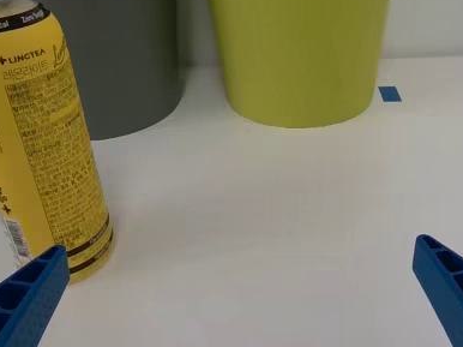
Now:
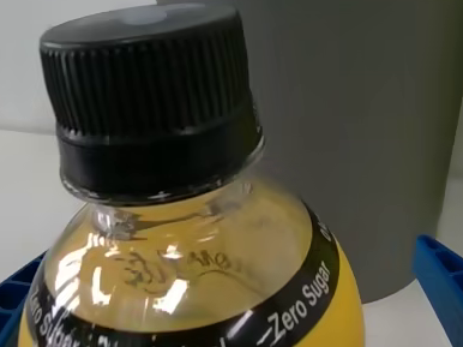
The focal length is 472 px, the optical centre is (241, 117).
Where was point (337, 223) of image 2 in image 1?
[101, 79]
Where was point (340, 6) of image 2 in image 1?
out of view
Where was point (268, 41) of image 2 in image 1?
out of view
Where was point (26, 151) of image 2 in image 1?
out of view
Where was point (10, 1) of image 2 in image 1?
out of view
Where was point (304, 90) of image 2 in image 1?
out of view
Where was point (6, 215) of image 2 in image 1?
out of view
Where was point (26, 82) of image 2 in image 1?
out of view
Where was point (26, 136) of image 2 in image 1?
out of view
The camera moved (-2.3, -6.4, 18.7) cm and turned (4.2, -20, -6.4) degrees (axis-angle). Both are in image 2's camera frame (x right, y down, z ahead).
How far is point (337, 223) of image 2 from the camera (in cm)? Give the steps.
Same point in image 1: (101, 79)
Lens distortion: small
With the camera's turn undone = (101, 79) rotated by (-4.2, 20, 6.4) degrees = (273, 109)
Shift in y = 109 - 223 = -114 px
Pixels from centre = 109 - 117 = -8 px
Depth = (focal length · move down - pixels from centre · move ahead) / shift = (472 · (-6.4) - (-8) · 18.7) / (-114) = (-3020.8 - (-149.6)) / (-114) = -2871.2 / (-114) = 25.2 cm
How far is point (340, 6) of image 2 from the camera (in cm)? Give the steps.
Same point in image 1: out of view, so can't triangulate
Depth ≈ 19.8 cm
